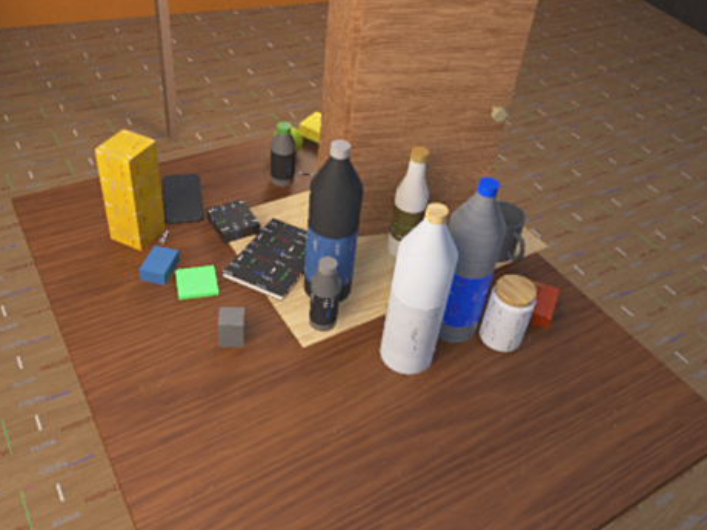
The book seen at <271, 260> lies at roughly 1.29 metres from the camera.
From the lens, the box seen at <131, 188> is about 1.20 metres away.
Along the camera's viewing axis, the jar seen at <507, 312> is 1.13 metres out.
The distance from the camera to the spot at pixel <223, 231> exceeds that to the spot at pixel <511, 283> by 0.18 metres.
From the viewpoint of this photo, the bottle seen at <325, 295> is 1.13 metres away.
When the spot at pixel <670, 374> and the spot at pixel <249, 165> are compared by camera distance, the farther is the spot at pixel <249, 165>.
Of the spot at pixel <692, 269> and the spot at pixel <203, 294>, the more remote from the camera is the spot at pixel <692, 269>.
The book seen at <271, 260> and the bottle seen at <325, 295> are 0.20 metres apart.
